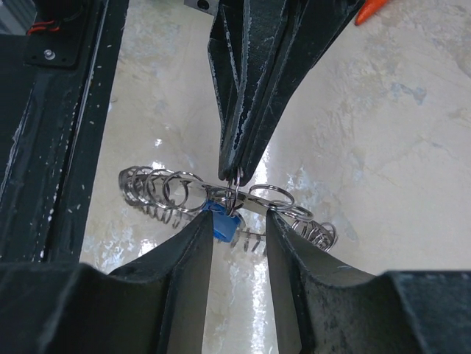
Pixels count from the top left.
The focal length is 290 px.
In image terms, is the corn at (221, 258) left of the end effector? This photo doesn't show any corn.
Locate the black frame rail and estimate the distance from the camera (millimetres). (51, 125), 378 mm
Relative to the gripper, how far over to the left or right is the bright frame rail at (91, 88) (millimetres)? No bright frame rail in view, so I can't say.
